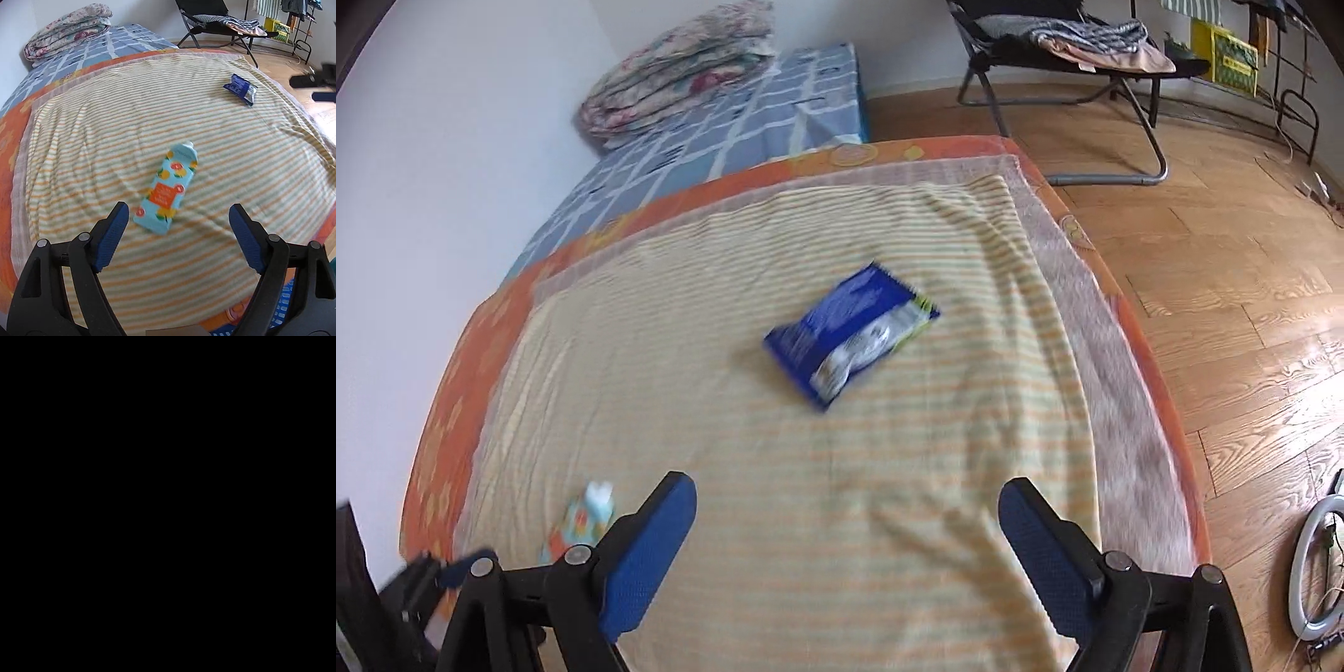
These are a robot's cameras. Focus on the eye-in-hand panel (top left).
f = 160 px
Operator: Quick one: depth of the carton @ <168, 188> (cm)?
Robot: Somewhere near 16.3 cm.
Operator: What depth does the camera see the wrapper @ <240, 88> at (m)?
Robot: Maybe 0.248 m.
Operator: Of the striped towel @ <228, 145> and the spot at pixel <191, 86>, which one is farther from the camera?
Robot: The spot at pixel <191, 86> is deeper.
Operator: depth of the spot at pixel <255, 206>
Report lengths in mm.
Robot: It's roughly 158 mm from the lens.
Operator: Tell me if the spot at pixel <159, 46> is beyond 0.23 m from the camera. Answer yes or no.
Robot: yes
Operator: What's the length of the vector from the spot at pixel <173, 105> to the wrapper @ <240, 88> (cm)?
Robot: About 13.5 cm.
